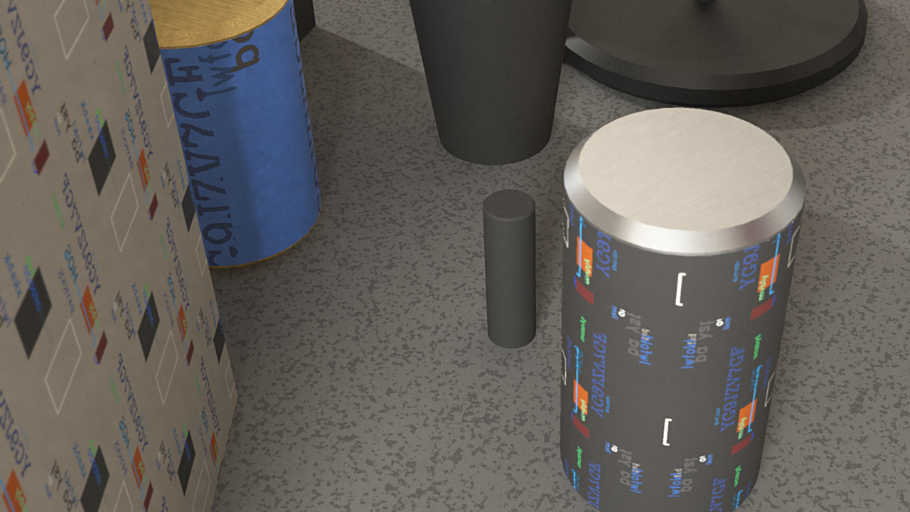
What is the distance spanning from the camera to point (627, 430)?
1.199 ft

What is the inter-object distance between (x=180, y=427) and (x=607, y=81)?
299 millimetres

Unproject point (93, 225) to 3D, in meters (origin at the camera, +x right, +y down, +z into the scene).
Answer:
(-0.088, -0.007, 0.301)

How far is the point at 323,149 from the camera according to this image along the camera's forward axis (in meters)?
0.570

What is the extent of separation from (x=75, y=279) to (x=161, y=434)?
0.081 meters

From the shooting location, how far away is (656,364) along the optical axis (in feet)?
1.130

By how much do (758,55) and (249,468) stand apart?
31.4 cm

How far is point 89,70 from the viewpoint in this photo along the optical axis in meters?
0.300

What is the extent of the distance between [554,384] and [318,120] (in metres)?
0.206

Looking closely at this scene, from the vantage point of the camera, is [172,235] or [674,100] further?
[674,100]

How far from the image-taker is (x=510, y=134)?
54.1 cm

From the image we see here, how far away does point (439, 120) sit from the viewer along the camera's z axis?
1.819ft

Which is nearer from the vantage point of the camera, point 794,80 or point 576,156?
point 576,156

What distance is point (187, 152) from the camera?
18.30 inches

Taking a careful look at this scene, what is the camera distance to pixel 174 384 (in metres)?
0.369

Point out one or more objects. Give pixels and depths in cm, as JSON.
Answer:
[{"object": "cylinder", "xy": [510, 267], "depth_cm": 43.6}]

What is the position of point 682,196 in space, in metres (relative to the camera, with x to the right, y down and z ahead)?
(0.060, -0.016, 0.329)

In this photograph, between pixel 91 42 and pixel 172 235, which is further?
pixel 172 235
